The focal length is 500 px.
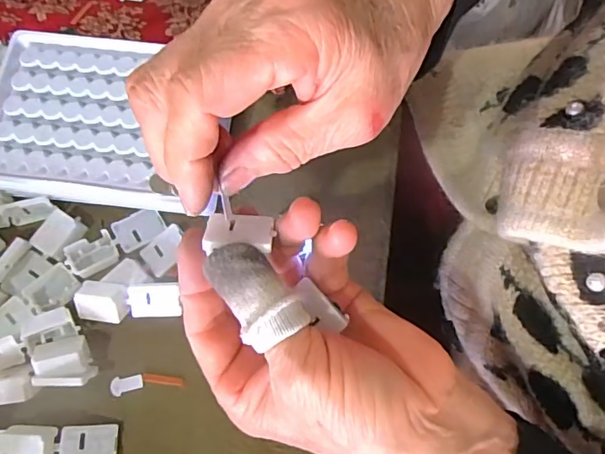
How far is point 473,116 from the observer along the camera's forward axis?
0.37m

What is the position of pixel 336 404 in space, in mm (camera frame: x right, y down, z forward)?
(12, 63, 176)

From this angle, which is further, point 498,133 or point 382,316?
point 498,133

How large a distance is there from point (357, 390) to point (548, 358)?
0.455ft

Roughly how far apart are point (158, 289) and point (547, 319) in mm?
210

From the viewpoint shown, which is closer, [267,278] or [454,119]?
[267,278]

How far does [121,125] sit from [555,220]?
0.22m

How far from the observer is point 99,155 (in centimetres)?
27.0

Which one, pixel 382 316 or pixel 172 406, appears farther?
pixel 172 406

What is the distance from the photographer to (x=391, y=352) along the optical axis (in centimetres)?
19.6

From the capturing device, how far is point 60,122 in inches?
10.90

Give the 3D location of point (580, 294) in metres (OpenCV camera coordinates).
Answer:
(0.118, 0.028, 0.211)

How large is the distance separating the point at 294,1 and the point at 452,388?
0.15 metres

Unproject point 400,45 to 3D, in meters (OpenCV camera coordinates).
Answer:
(0.036, -0.065, 0.180)

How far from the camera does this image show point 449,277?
0.32 meters

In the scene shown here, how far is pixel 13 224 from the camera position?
0.29 metres

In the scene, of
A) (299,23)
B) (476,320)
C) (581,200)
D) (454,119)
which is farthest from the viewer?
(454,119)

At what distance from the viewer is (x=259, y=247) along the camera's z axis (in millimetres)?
191

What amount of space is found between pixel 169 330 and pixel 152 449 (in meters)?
0.06

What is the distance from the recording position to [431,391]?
0.19m

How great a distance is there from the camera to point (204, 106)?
0.15m

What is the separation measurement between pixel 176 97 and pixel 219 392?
0.12 meters

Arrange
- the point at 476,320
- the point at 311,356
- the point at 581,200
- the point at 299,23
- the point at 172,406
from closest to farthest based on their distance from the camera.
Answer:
the point at 299,23 → the point at 311,356 → the point at 581,200 → the point at 172,406 → the point at 476,320
